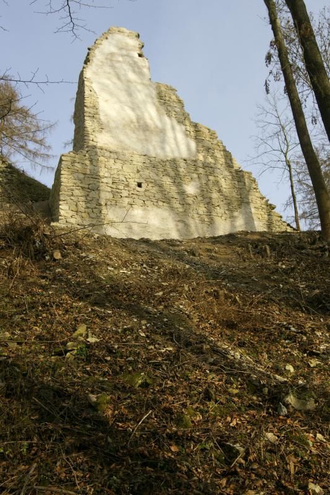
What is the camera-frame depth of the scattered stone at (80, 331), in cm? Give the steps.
Edge pixels: (84, 323), (74, 337)
Actual size across the view ≈ 20.1 cm
Apparent size = √((84 − 74)² + (337 − 323)²) = 17 px
Focal length ≈ 370 px
Depth = focal length × actual size / apparent size = 370 × 20.1 / 17 = 437.5 cm
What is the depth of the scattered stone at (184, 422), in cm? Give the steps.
Edge pixels: (183, 413), (183, 428)
Actual size across the view ≈ 13.6 cm
Apparent size = 428 − 413 = 15 px
Depth = focal length × actual size / apparent size = 370 × 13.6 / 15 = 335.5 cm
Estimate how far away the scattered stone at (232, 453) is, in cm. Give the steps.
Edge pixels: (221, 449), (245, 449)
Actual size across the view ≈ 19.2 cm
Apparent size = 245 − 221 = 24 px
Depth = focal length × actual size / apparent size = 370 × 19.2 / 24 = 296.0 cm
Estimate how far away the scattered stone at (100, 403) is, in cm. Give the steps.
Edge pixels: (87, 398), (110, 398)
Actual size across the view ≈ 20.4 cm
Apparent size = 110 − 87 = 23 px
Depth = focal length × actual size / apparent size = 370 × 20.4 / 23 = 328.2 cm
